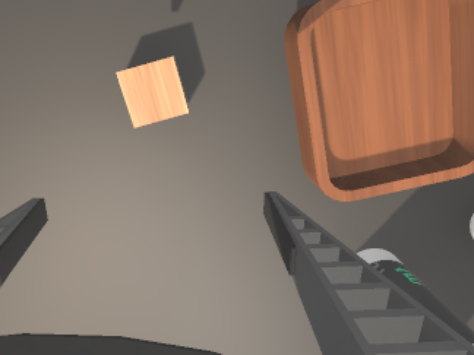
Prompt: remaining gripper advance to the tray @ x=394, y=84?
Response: 12.5 centimetres

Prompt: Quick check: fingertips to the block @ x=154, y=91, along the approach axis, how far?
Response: 9.3 centimetres

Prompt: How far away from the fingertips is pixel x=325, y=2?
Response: 15.7 centimetres

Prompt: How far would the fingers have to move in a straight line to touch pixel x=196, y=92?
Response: 12.9 centimetres

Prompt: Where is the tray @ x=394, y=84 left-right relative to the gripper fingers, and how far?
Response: right: 15.5 centimetres

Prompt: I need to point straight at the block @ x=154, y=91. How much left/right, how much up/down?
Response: left: 0.8 centimetres, then up: 2.2 centimetres

